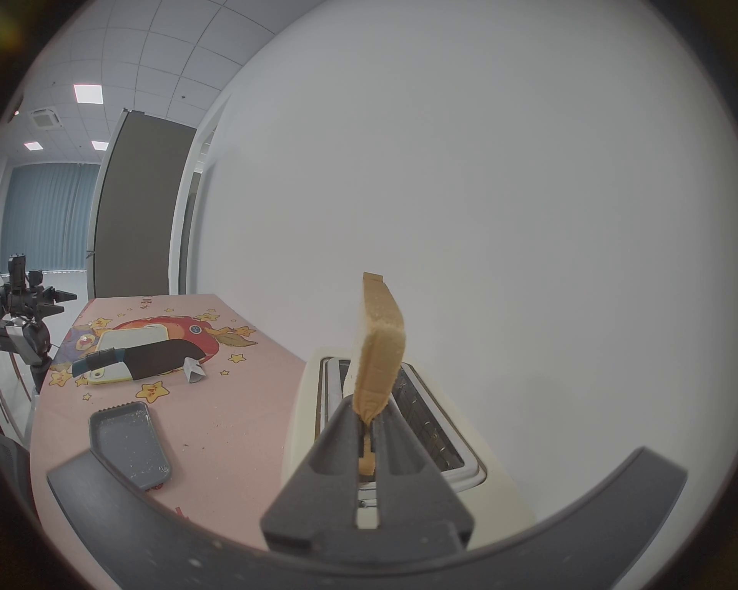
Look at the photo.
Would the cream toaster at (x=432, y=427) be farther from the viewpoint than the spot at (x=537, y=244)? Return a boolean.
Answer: false
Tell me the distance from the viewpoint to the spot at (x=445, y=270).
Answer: 28.6 centimeters
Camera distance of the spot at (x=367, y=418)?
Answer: 7.3 centimeters
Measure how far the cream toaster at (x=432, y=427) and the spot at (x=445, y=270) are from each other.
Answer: 22.0 centimeters
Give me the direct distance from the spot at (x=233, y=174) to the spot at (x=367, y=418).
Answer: 108.4 centimeters
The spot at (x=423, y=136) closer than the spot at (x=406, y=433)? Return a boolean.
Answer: false
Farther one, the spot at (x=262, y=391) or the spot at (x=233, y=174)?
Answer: the spot at (x=233, y=174)
